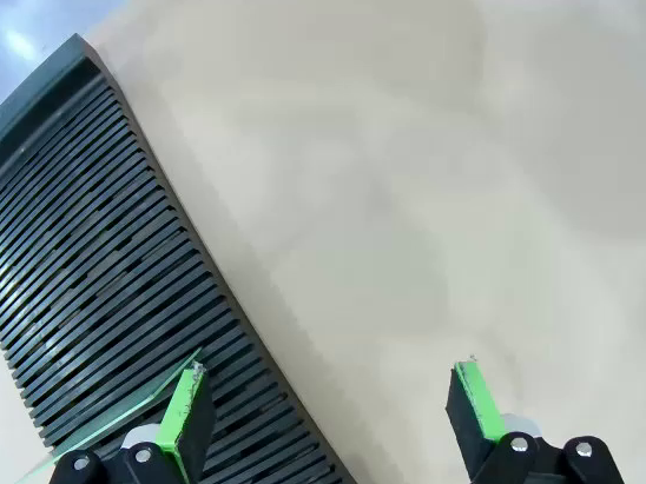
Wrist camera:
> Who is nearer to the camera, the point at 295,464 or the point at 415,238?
The point at 295,464.
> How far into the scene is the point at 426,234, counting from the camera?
24.3 centimetres.
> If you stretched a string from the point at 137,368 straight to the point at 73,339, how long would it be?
5.2 centimetres.
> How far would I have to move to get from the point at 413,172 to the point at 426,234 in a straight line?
3.9 centimetres.
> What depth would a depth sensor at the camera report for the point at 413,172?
25.0 centimetres.
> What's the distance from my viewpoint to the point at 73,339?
23.7 centimetres.
